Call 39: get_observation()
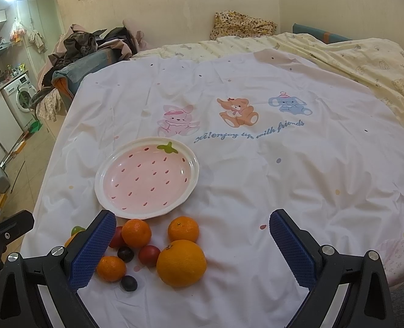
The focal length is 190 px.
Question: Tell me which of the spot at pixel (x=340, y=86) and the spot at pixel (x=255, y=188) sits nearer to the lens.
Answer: The spot at pixel (x=255, y=188)

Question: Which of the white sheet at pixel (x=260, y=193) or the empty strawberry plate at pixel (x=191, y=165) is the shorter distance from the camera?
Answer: The white sheet

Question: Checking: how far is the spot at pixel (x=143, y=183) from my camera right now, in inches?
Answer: 13.5 inches

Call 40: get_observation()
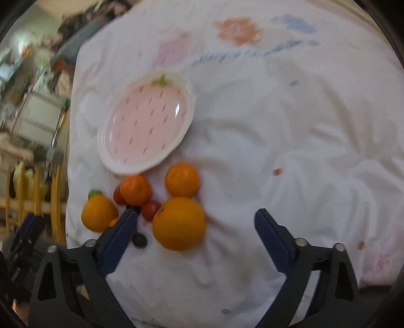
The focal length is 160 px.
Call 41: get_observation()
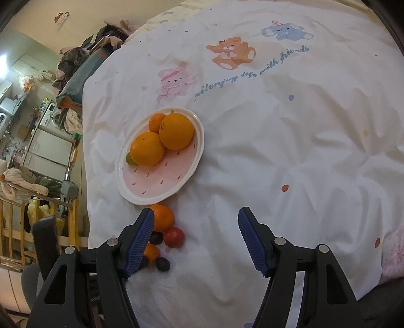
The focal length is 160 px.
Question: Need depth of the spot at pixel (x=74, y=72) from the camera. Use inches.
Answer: 17.6 inches

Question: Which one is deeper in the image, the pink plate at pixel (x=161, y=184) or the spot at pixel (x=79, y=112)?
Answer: The spot at pixel (x=79, y=112)

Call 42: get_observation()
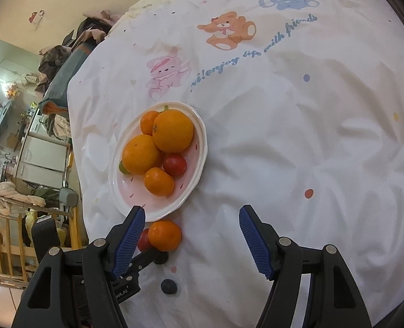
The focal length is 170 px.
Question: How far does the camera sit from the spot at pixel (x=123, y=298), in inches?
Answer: 4.5 inches

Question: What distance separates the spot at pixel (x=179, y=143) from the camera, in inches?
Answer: 8.8 inches

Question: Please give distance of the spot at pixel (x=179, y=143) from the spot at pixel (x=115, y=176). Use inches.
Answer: 5.9 inches

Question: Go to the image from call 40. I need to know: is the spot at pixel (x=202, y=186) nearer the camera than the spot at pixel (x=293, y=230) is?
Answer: No

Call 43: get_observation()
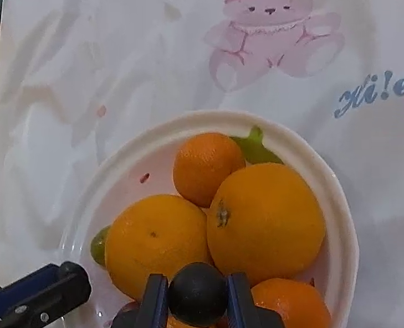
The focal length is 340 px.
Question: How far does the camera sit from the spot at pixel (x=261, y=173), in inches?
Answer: 6.2 inches

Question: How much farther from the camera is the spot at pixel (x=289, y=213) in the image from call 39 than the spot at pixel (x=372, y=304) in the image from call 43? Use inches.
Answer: 4.8 inches

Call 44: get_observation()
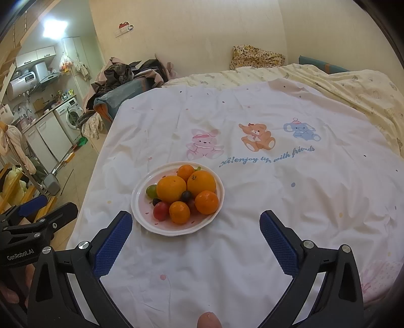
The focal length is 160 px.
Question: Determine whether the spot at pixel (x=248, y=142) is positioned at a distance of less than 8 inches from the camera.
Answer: No

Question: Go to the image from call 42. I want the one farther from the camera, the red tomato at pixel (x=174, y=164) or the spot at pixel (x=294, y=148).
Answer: The red tomato at pixel (x=174, y=164)

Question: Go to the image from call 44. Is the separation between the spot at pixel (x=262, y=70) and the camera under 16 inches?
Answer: No

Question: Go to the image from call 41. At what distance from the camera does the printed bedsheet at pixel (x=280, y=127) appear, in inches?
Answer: 8.0 inches

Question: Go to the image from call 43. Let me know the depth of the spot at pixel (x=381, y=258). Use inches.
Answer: 5.7 inches

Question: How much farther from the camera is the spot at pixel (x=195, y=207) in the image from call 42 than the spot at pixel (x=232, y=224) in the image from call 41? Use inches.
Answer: 1.1 inches

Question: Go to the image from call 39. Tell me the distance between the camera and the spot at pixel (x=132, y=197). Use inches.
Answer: 12.6 inches

